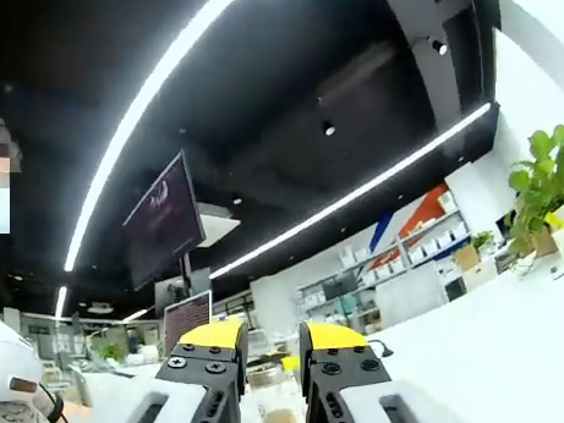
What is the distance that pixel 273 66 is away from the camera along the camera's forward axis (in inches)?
86.96

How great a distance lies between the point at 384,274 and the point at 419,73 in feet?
12.898

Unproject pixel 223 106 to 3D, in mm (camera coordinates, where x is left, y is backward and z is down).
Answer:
(606, -2476, -1085)

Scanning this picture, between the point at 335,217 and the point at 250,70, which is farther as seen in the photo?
the point at 335,217

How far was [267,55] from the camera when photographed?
2086mm

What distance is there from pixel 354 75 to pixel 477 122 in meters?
2.990

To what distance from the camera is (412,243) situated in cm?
488.9

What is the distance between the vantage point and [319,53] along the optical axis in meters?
2.151

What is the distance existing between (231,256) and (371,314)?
3.232m

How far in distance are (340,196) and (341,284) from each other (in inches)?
58.89

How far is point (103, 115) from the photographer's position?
2.044m

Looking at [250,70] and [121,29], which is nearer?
[121,29]

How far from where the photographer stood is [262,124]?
9.161 ft

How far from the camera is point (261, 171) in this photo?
11.302 ft

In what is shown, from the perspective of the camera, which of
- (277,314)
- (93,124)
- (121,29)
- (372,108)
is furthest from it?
(277,314)

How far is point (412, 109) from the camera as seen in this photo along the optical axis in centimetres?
297.7

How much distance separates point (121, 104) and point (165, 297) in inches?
75.14

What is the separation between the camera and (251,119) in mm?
2700

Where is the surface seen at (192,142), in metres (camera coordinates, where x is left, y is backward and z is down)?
(1.020, -2.757, -0.790)

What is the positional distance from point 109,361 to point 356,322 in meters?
4.465

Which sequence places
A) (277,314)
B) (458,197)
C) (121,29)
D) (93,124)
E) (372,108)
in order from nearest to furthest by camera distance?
(121,29), (93,124), (372,108), (458,197), (277,314)

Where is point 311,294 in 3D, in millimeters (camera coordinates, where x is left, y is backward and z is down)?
(-686, -5760, 1918)

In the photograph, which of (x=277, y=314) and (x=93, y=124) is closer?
(x=93, y=124)
